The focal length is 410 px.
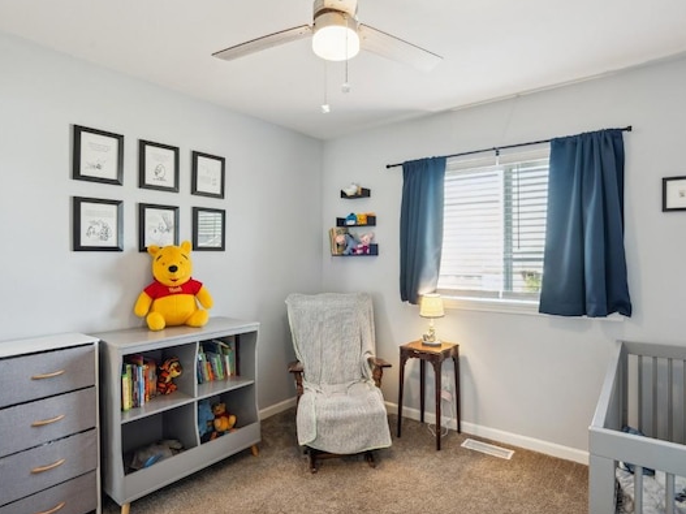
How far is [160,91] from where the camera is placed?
2.81 meters

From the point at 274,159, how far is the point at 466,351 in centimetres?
223

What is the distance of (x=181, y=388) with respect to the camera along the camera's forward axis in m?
2.61

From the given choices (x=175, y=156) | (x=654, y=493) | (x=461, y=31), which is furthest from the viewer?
(x=175, y=156)

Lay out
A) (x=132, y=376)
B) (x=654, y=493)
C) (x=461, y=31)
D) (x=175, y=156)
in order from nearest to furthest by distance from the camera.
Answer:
(x=654, y=493) → (x=461, y=31) → (x=132, y=376) → (x=175, y=156)

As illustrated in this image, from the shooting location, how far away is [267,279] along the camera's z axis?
3.52m

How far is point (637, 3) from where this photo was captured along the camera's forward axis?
1.74 metres

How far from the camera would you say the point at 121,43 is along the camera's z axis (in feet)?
7.39

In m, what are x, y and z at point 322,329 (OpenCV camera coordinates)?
(-0.15, 0.56, 3.19)

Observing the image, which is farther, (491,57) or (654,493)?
(491,57)

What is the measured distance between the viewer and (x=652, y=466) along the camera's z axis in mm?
1256

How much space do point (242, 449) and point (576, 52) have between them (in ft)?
10.3

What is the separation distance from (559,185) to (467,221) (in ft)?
2.32

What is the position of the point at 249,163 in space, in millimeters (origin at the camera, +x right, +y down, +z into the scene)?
(-748, -758, 3371)

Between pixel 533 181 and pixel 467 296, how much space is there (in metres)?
0.96

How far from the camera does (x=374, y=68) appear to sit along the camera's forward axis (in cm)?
243

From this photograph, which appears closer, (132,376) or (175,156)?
(132,376)

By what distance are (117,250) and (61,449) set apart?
1107mm

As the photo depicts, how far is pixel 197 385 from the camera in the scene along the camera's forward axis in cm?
260

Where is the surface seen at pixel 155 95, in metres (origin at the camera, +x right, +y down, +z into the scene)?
(-1.23, -1.06, 2.78)

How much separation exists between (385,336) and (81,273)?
2.23 m

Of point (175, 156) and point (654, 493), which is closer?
point (654, 493)

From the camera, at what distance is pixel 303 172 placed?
382 cm
